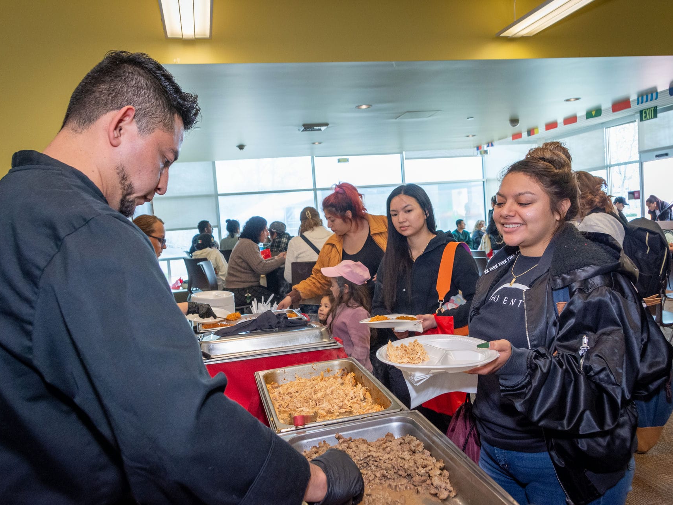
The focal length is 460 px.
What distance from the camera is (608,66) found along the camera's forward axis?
15.7ft

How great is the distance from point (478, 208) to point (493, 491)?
497 inches

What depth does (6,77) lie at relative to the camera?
309 cm

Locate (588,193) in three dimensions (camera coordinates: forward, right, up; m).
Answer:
(3.03, 1.61, 0.38)

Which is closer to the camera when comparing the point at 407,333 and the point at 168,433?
the point at 168,433

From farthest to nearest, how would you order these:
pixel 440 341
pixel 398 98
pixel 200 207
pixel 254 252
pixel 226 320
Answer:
1. pixel 200 207
2. pixel 398 98
3. pixel 254 252
4. pixel 226 320
5. pixel 440 341

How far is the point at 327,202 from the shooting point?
113 inches

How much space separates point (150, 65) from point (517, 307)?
115 cm

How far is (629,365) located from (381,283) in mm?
1304

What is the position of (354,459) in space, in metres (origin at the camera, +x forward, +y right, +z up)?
(1.19, 0.04, -0.53)

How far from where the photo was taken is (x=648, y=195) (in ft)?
30.0

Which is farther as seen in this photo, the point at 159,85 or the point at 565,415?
the point at 565,415

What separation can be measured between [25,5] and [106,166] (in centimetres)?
323

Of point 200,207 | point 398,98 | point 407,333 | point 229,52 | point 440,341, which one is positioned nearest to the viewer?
point 440,341

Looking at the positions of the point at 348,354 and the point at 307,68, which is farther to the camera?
the point at 307,68

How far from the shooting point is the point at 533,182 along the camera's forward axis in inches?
56.0

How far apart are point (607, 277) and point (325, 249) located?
185 centimetres

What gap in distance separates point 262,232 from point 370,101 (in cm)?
242

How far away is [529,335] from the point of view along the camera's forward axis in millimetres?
1276

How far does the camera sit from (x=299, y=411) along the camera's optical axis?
1.51 metres

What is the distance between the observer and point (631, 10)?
14.1ft

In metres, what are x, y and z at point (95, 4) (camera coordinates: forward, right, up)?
(3.25, -1.71, 1.75)

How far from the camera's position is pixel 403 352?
4.41 feet
